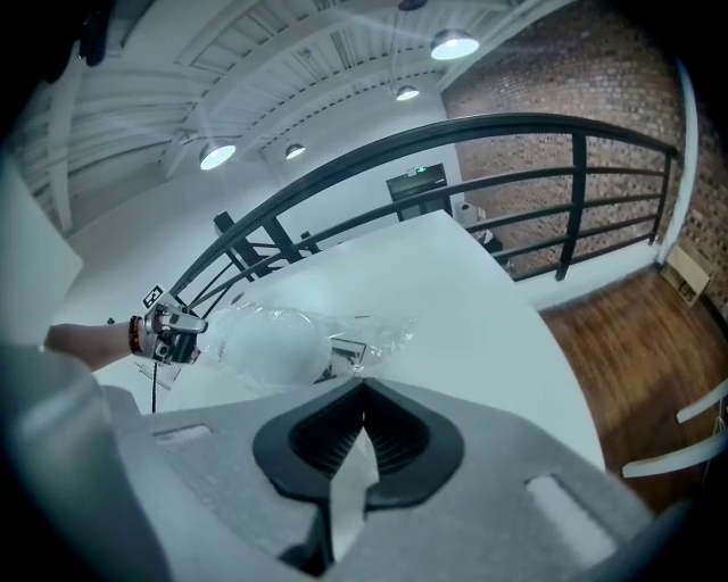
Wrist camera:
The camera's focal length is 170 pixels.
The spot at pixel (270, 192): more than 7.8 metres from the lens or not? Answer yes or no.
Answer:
No
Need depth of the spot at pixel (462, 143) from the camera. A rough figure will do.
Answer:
Around 3.8 metres
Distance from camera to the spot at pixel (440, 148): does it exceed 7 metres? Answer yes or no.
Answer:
No
